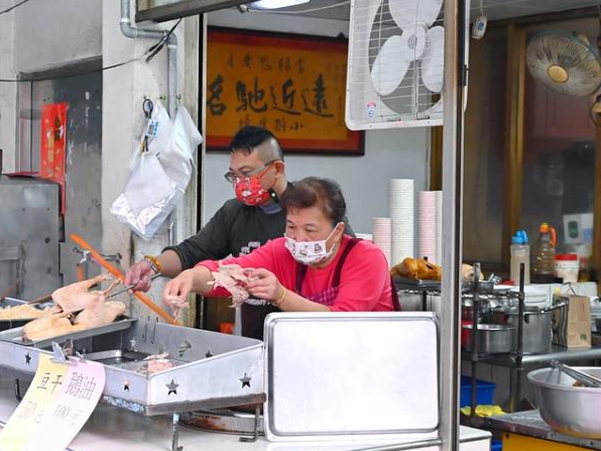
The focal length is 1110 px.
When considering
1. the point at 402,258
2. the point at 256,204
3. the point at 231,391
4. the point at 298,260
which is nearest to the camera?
the point at 231,391

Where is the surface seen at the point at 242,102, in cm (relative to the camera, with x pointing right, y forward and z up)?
(-39, 755, 84)

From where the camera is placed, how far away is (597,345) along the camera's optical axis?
20.0 feet

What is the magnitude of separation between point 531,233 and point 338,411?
535cm

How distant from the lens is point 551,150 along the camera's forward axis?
8.07 metres

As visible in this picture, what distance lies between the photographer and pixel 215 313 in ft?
19.3

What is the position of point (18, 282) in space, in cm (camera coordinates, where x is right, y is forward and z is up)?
(-138, 541, -28)

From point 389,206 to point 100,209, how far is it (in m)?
2.22

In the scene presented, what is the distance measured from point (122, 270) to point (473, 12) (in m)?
3.51

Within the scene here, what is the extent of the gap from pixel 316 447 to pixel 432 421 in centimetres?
37

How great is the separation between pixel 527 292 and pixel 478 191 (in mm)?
2501

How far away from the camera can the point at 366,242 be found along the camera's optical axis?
11.8ft

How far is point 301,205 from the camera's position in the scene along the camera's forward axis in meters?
3.48

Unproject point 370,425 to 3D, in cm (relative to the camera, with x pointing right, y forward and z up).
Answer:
(19, 305, -55)

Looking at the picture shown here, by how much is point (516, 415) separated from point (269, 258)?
990 mm

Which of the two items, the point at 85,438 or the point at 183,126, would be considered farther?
the point at 183,126

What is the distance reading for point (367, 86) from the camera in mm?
3408

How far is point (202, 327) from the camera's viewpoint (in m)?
5.70

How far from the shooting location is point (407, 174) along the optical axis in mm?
8517

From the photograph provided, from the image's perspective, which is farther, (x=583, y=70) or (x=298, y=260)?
(x=583, y=70)

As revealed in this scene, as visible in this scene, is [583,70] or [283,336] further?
[583,70]

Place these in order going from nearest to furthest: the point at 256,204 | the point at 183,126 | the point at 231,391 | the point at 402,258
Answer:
1. the point at 231,391
2. the point at 256,204
3. the point at 183,126
4. the point at 402,258

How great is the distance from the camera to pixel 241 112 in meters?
7.55
